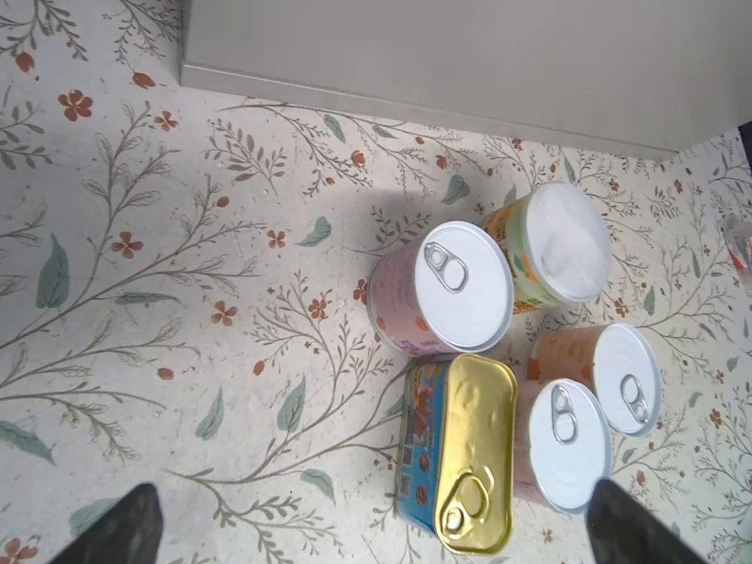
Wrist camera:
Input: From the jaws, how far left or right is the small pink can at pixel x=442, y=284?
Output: right by 4.4cm
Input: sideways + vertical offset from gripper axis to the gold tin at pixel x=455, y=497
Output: right by 4.8cm / down by 12.9cm
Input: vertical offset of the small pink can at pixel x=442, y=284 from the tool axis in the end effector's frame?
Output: down by 3.9cm
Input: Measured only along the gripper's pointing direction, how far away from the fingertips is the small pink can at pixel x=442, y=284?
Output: 16.0cm
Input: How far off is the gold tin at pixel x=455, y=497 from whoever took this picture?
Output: 23.8cm
